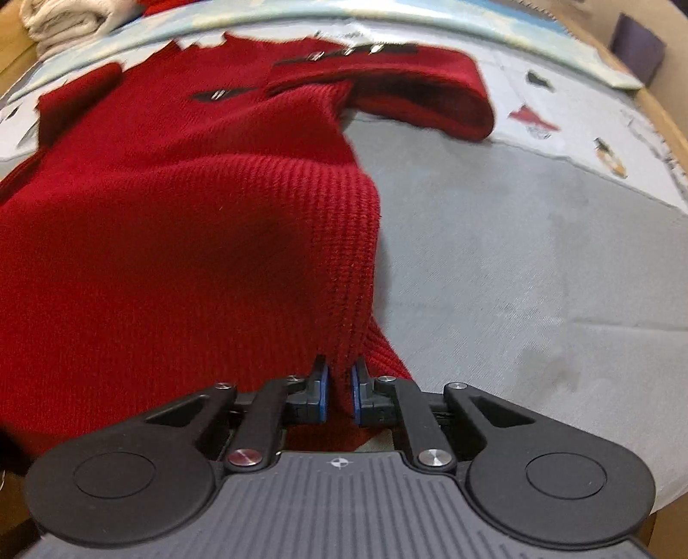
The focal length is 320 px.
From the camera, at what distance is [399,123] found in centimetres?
28.6

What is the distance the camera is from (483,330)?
195 mm

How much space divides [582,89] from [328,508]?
0.722m

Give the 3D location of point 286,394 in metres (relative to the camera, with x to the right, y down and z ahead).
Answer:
(-0.017, 0.030, 0.090)

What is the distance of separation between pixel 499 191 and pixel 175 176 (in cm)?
25.6

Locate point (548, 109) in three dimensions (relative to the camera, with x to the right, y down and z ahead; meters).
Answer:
(0.290, -0.257, 0.337)

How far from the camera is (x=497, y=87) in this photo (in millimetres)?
347

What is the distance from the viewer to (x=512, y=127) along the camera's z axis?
30.2 centimetres

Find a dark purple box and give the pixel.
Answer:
[636, 47]

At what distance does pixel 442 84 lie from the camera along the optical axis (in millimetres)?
252

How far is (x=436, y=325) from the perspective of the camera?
0.195 m

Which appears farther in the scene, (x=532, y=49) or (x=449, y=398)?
(x=532, y=49)

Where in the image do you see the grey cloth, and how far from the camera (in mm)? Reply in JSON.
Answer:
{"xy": [537, 257], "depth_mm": 222}

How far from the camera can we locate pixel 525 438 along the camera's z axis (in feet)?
0.195

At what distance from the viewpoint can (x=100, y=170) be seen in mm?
248

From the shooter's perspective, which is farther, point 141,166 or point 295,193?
point 141,166

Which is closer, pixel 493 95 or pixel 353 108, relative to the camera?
pixel 353 108

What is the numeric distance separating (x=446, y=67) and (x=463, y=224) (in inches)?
7.49
